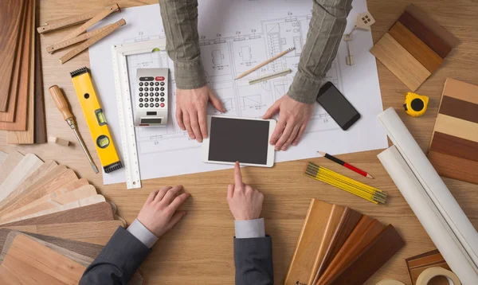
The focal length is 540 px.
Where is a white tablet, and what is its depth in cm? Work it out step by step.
Location: (239, 141)
Endpoints: (204, 139), (273, 146)
Apparent size = √((273 − 204)² + (146 − 139)²) = 69 px
True size ≈ 19.7 cm
Depth = focal length × true size / apparent size = 540 × 19.7 / 69 = 154.2 cm
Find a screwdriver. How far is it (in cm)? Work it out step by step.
Location: (69, 119)
Endpoints: (52, 86), (96, 173)
Apparent size = √((96 − 52)² + (173 − 86)²) = 97 px
True size ≈ 27.6 cm
Depth = focal length × true size / apparent size = 540 × 27.6 / 97 = 153.6 cm
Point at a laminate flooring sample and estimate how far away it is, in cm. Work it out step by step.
Location: (400, 62)
Endpoints: (378, 41), (422, 83)
Apparent size = √((422 − 378)² + (83 − 41)²) = 61 px
True size ≈ 17.3 cm
Depth = focal length × true size / apparent size = 540 × 17.3 / 61 = 153.1 cm
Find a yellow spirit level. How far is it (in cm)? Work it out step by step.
Location: (95, 119)
Endpoints: (77, 69), (113, 170)
Apparent size = √((113 − 77)² + (170 − 69)²) = 107 px
True size ≈ 30.5 cm
Depth = focal length × true size / apparent size = 540 × 30.5 / 107 = 153.9 cm
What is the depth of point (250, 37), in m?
1.564
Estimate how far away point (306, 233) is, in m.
1.477
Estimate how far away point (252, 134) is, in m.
1.527
